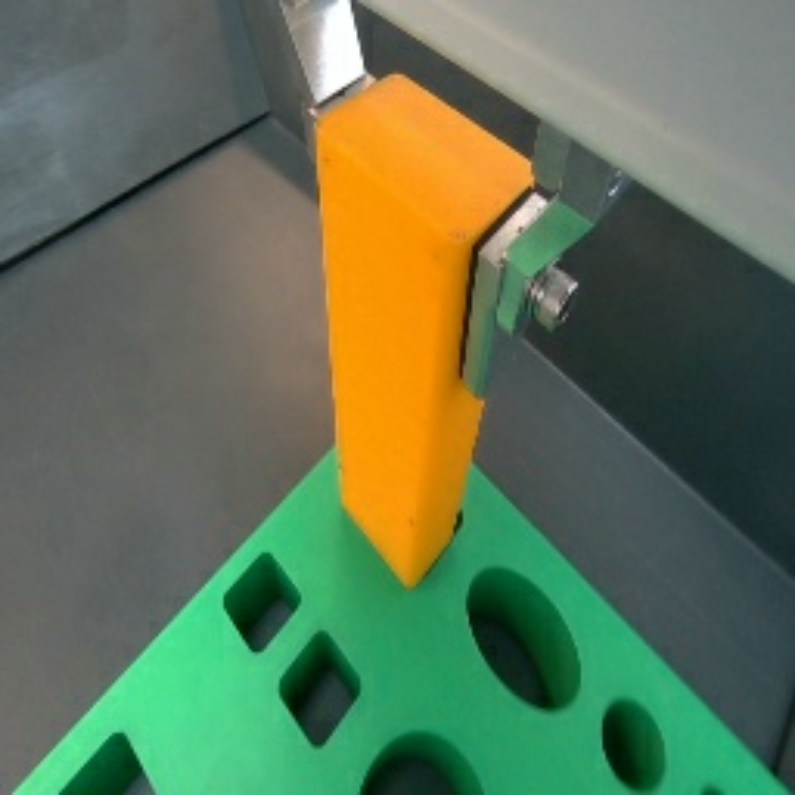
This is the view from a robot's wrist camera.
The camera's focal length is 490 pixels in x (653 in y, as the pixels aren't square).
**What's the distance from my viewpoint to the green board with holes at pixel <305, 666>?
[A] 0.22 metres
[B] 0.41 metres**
[A] 0.22 metres

